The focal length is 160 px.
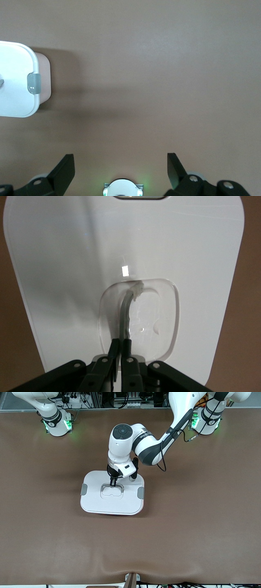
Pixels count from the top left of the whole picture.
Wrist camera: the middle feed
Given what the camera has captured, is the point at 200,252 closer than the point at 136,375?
No

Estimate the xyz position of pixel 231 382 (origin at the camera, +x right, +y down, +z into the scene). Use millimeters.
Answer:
(314, 272, 492)

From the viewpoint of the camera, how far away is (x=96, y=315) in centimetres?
18.7

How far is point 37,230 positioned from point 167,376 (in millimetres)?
174

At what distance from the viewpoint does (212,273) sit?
25.5 centimetres

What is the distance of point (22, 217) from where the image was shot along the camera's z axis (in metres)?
0.152

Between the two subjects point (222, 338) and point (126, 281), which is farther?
point (222, 338)

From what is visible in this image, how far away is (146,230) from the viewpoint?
0.171 m

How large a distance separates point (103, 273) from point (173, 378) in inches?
4.75

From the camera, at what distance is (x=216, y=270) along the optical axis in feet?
0.842

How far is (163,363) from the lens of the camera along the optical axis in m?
0.115

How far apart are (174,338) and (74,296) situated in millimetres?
161

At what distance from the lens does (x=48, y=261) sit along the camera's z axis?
0.153 metres

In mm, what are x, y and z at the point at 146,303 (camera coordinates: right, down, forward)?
(20, 10, 204)

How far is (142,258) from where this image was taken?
182 mm

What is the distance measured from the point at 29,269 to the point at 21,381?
0.247 metres

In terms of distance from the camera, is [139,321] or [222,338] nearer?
[139,321]
